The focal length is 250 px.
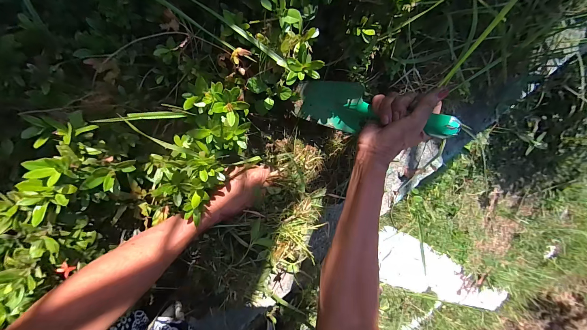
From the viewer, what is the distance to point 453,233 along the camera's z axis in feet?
2.65

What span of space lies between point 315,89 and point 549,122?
781 mm

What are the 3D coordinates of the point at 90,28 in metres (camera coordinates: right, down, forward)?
(-0.235, -0.158, 0.293)

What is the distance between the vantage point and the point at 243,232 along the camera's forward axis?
377 millimetres

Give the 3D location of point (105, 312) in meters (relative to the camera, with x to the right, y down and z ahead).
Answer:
(-0.179, 0.140, 0.241)

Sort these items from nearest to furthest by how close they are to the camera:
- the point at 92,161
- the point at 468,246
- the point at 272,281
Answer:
the point at 92,161 < the point at 272,281 < the point at 468,246

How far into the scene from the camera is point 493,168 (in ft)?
2.75

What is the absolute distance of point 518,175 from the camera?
2.840 ft

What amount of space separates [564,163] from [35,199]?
4.249 feet

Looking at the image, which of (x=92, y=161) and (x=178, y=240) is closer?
(x=92, y=161)

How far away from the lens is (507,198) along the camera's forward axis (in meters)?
0.90

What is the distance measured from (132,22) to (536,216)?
1361 millimetres

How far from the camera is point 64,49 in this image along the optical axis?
287 millimetres

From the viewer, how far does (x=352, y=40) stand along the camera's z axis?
299mm

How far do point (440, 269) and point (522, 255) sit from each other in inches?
24.05

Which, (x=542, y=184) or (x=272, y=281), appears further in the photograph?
(x=542, y=184)

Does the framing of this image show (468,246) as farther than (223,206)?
Yes

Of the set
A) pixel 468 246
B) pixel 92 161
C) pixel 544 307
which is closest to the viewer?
pixel 92 161

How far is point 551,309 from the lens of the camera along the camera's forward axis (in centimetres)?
156.4

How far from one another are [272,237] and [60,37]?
0.35 meters

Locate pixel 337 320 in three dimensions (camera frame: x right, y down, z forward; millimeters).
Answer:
(48, 168, 274)

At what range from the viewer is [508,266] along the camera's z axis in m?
1.04

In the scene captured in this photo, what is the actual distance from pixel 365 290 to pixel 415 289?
60.9 centimetres
